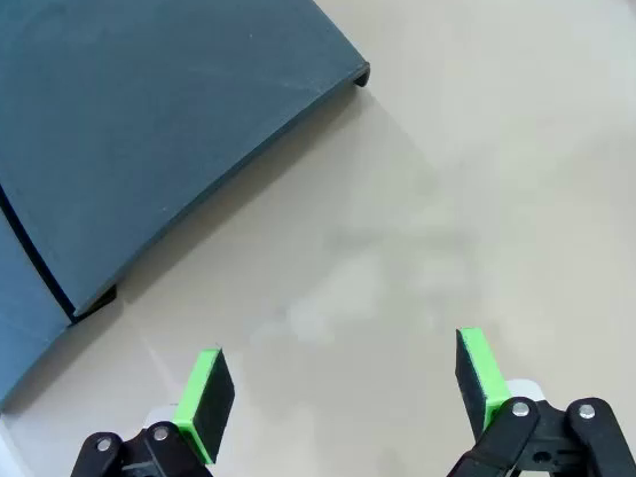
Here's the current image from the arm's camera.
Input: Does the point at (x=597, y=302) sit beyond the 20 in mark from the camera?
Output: no
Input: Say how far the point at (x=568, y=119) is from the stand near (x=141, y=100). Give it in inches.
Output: approx. 10.0 in
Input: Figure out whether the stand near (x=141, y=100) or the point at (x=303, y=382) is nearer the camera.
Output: the stand near (x=141, y=100)
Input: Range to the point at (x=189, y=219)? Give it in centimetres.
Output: approx. 27.0 cm
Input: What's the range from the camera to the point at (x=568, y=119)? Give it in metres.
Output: approx. 0.223 m
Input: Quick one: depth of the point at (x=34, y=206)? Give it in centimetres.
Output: approx. 20.9 cm
